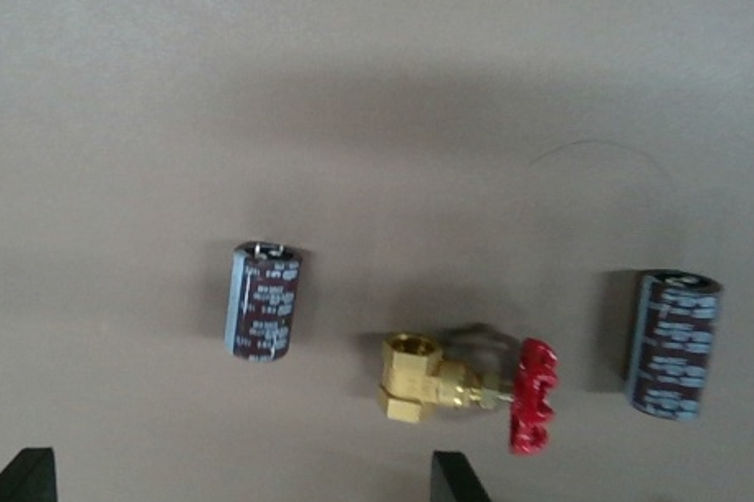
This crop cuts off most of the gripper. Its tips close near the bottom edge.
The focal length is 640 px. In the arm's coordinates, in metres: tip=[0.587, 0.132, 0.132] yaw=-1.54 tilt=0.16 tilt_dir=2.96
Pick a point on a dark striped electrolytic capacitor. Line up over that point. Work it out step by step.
Dark striped electrolytic capacitor: pixel (677, 310)
Spot straight below the gripper: (267, 327)
Error right in the image: about 0.174 m
Error up in the image: about 0.006 m
Image right, in the arm's axes = (cos(yaw), sin(yaw)) = (cos(-1.54), sin(-1.54)) = (0.031, -1.000)
Image up, in the arm's axes = (-sin(yaw), cos(yaw)) = (1.000, 0.031)
Move = error right * image right + error up * image up = 0.174 * (0.031, -1.000) + 0.006 * (1.000, 0.031) = (0.011, -0.174) m
New position = tip + move = (0.587, 0.132) + (0.011, -0.174) = (0.598, -0.042) m
Distance to move = sqrt(0.011^2 + (-0.174)^2) = 0.174 m
Lined up before the move (within 0.02 m)? 0.174 >= 0.02, so no
